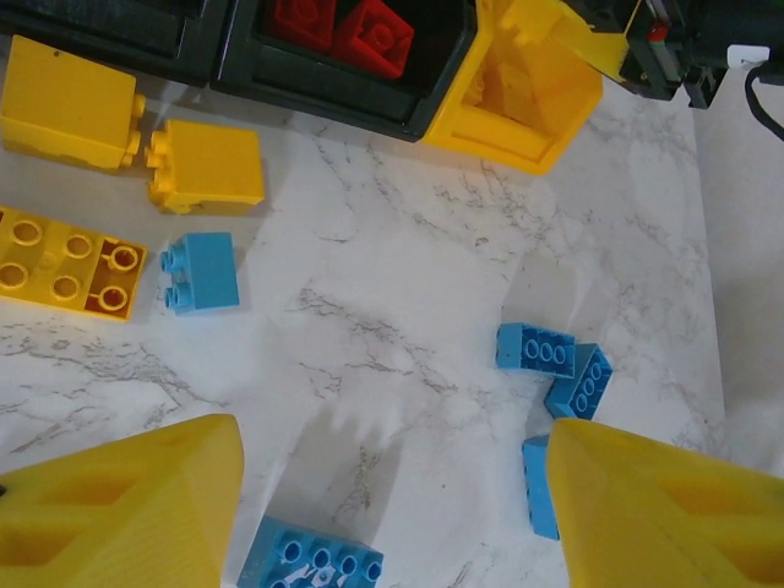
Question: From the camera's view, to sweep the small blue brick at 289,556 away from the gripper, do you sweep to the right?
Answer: No

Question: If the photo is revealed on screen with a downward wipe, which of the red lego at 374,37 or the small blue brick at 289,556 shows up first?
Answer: The red lego

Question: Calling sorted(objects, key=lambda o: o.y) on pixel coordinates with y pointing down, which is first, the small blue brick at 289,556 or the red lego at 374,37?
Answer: The red lego

